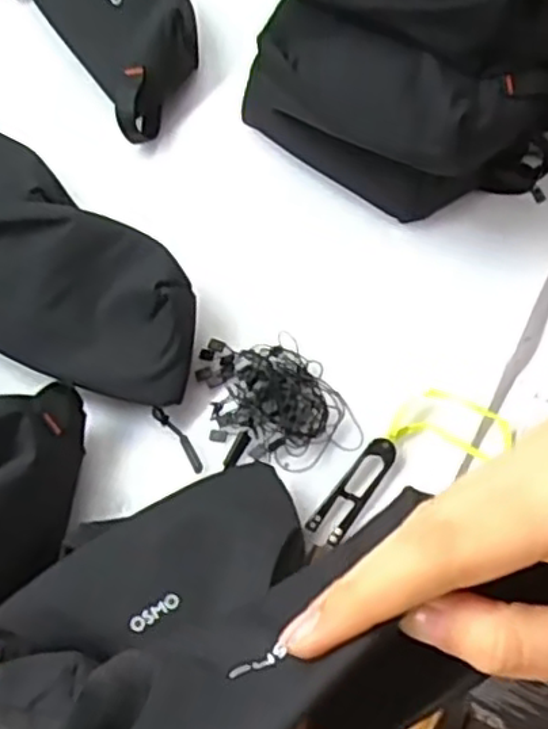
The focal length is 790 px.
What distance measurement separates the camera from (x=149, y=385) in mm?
479

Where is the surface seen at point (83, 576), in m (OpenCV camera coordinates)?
(-0.099, 0.111, 0.420)

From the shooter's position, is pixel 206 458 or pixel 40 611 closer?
pixel 40 611

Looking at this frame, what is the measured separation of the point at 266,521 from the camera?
0.418 m

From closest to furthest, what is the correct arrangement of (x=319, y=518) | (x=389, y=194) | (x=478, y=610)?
1. (x=478, y=610)
2. (x=319, y=518)
3. (x=389, y=194)

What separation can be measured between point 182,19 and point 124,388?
28.8 centimetres

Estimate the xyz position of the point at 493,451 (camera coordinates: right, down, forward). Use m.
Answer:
(0.130, 0.052, 0.460)

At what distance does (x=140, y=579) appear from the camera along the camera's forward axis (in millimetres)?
415

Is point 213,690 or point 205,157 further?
point 205,157

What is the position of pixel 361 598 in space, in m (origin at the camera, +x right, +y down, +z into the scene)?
(0.022, 0.058, 0.194)

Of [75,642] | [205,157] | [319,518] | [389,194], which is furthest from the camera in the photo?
[205,157]

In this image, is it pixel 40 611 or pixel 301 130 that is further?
pixel 301 130

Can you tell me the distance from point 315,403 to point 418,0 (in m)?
0.241

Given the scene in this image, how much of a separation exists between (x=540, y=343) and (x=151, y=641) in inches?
11.52

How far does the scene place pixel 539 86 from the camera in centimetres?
46.7

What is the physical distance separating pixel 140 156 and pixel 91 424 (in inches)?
8.51

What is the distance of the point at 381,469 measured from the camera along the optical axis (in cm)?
46.1

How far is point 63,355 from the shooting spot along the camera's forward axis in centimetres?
49.2

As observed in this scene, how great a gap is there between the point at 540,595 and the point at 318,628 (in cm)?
5.9

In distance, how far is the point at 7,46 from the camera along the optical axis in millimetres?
663

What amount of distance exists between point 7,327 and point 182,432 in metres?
0.125

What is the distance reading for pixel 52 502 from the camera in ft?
1.458

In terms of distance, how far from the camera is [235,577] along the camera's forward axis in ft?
1.334
